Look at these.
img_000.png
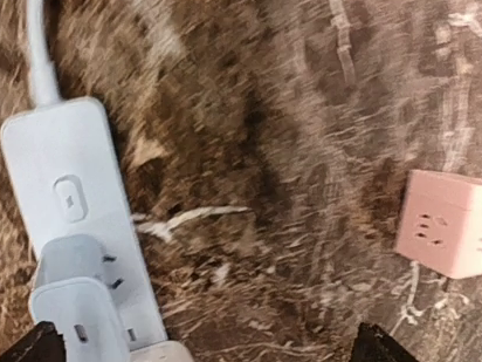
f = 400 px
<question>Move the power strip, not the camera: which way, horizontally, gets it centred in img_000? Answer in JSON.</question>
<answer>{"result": "right"}</answer>
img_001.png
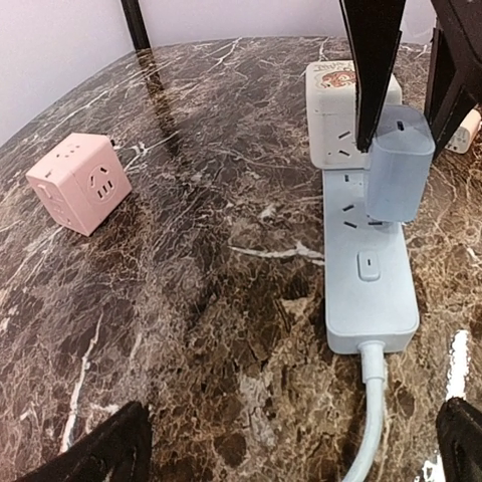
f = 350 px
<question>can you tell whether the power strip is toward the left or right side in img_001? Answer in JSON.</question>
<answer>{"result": "right"}</answer>
